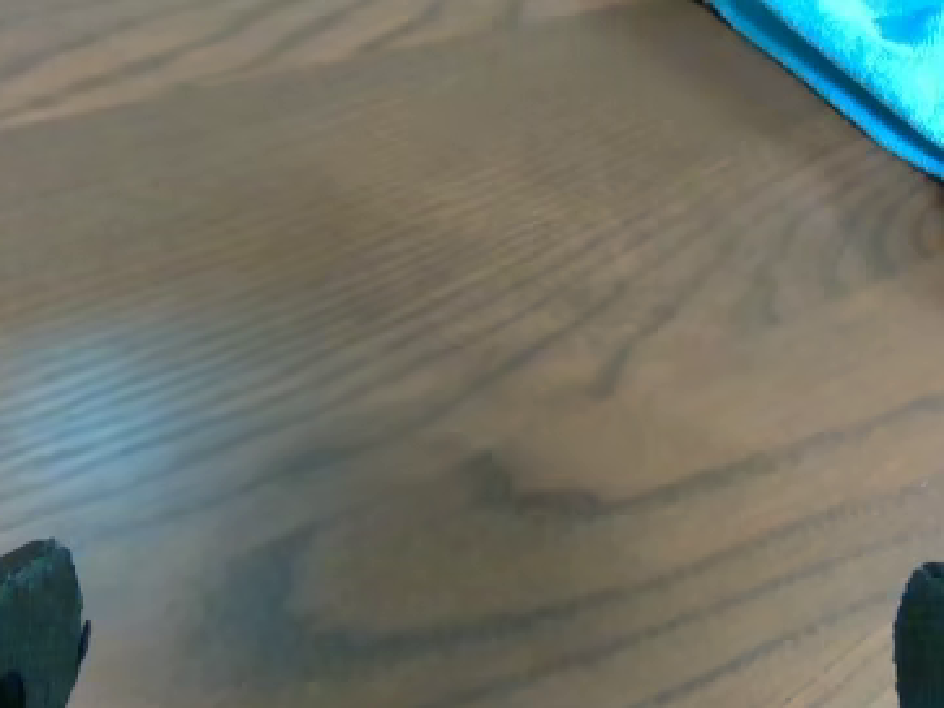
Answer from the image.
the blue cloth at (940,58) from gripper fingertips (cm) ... 37
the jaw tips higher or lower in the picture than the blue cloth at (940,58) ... lower
